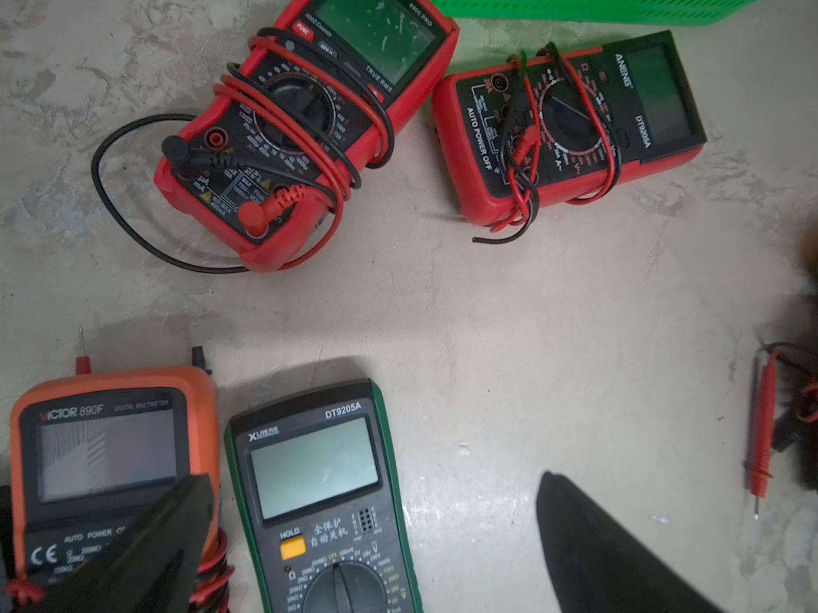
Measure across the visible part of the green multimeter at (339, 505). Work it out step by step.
Physical size ≈ 8.1 cm
Edges: (243, 523), (399, 494)
Size in pixels = √((399 - 243)² + (523 - 494)²) = 159 px
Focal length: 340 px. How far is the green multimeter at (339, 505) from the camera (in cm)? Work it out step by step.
Depth = focal length × physical size / size in pixels = 340 × 8.1 / 159 = 17.3 cm
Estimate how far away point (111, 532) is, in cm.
14.7
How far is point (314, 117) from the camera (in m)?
0.170
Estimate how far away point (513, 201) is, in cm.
19.6
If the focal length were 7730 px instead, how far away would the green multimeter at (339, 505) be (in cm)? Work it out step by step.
Depth = focal length × physical size / size in pixels = 7730 × 8.1 / 159 = 393.8 cm
